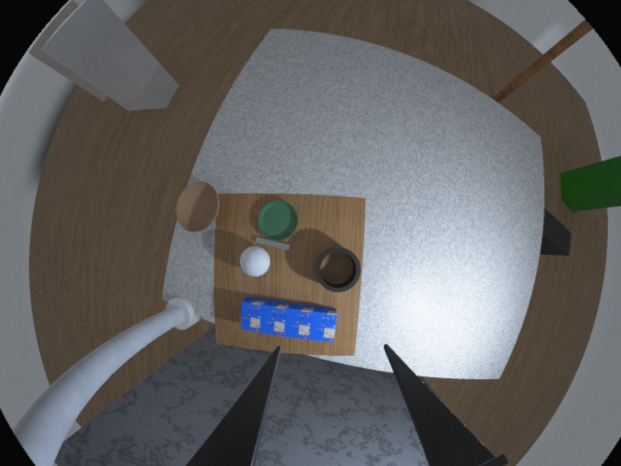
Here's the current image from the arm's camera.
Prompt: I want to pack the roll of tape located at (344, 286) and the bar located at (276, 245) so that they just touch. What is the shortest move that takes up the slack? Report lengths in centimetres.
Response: 6.9 cm.

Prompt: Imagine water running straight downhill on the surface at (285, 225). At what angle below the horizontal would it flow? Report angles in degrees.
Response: 0°.

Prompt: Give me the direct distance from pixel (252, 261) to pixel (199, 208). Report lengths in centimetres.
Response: 22.1 cm.

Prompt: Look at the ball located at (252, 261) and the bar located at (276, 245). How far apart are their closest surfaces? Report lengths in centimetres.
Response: 1.4 cm.

